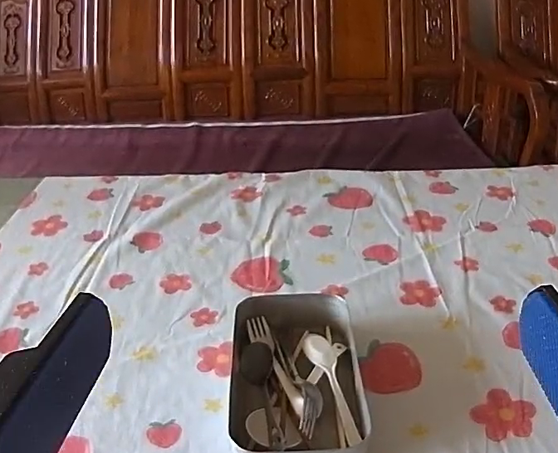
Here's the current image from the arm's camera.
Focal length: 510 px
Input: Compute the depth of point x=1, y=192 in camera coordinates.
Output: Looks like 907 millimetres.
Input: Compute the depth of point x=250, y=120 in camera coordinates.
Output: Looks like 1513 millimetres.
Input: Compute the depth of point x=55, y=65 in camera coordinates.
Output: Looks like 1512 millimetres.
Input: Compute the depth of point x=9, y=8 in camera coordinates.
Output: Looks like 1460 millimetres.
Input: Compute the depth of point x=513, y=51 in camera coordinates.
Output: Looks like 1416 millimetres.
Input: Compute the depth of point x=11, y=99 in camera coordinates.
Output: Looks like 1554 millimetres.
